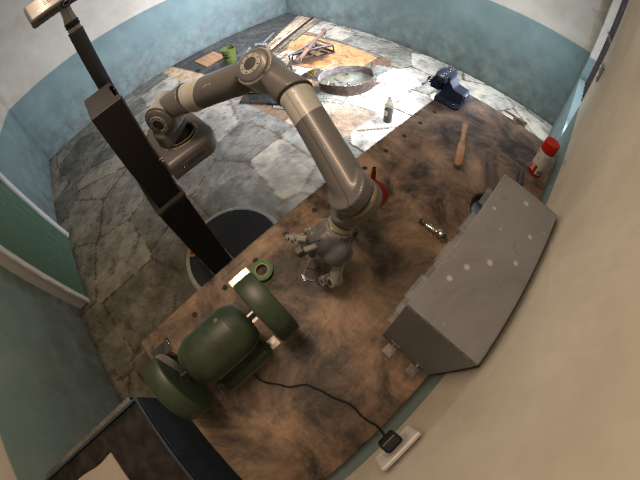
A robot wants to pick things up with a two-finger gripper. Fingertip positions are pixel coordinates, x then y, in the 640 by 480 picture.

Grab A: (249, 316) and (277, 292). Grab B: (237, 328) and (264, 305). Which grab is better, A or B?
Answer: A

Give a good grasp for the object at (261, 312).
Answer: [[250, 316], [277, 292]]

